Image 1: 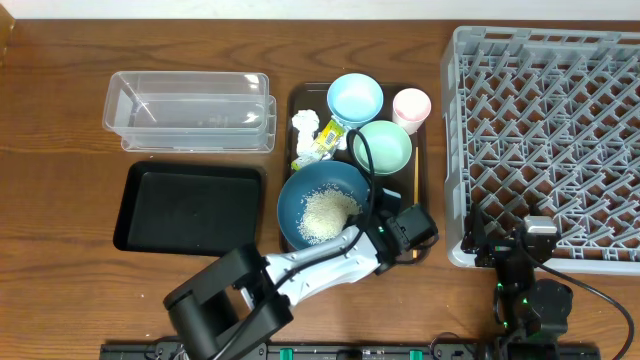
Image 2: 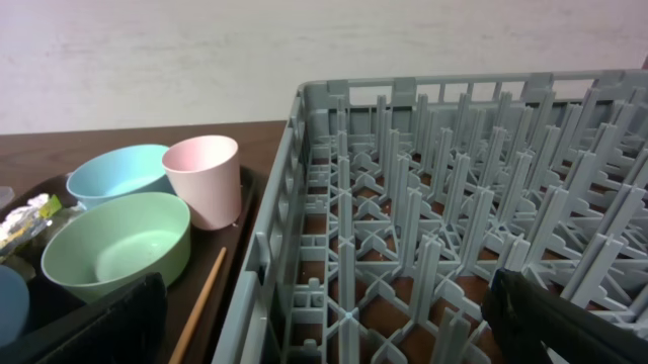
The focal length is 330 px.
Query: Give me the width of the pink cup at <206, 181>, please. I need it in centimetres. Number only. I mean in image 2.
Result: 6.7
